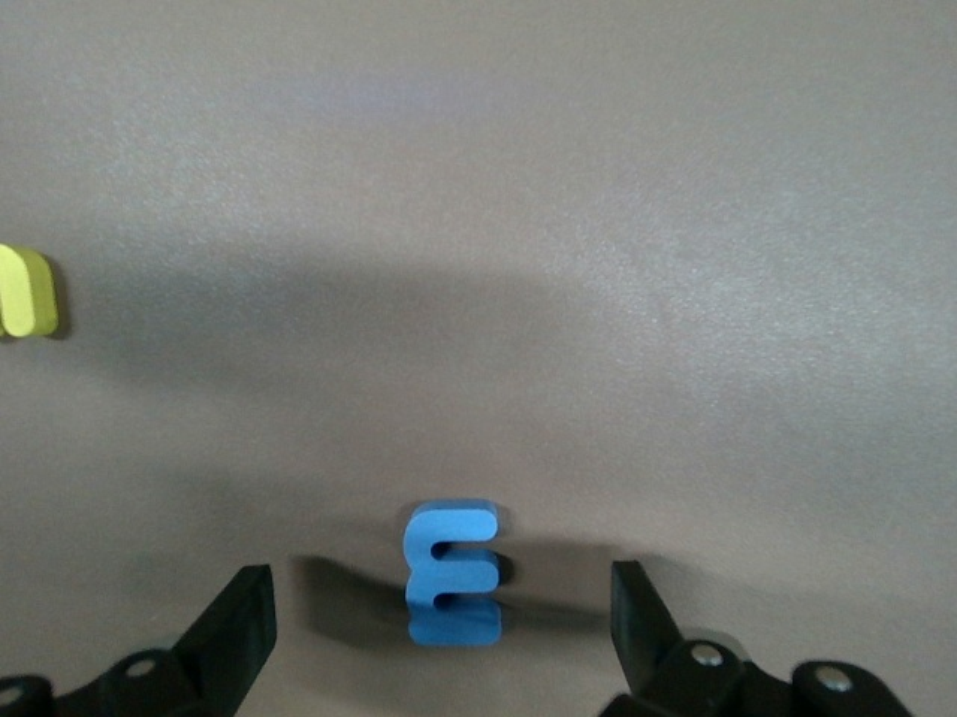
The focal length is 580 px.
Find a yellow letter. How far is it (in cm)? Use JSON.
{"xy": [27, 299], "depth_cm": 14.4}
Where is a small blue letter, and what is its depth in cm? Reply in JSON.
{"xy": [446, 613], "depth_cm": 14.8}
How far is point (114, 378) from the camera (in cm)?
15.3
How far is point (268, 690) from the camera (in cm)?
15.9
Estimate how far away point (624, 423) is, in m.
0.149
